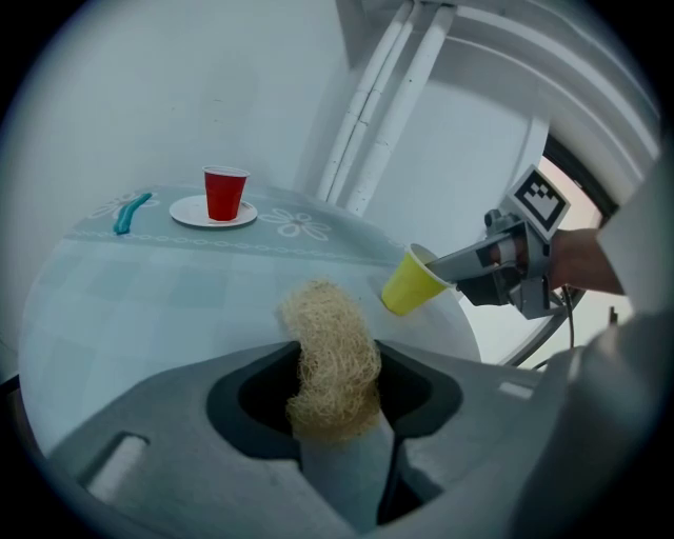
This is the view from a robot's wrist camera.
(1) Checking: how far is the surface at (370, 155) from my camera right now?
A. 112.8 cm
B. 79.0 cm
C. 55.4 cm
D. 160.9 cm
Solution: C.
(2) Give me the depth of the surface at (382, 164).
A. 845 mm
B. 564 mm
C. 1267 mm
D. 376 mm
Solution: B.
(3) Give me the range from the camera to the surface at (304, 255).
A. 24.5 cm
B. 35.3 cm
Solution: A.
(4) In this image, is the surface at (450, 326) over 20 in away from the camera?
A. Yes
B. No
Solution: B.
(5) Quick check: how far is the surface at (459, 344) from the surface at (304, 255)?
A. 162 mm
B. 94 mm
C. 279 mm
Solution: C.
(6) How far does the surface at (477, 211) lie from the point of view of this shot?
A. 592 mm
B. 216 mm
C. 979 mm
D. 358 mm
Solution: A.
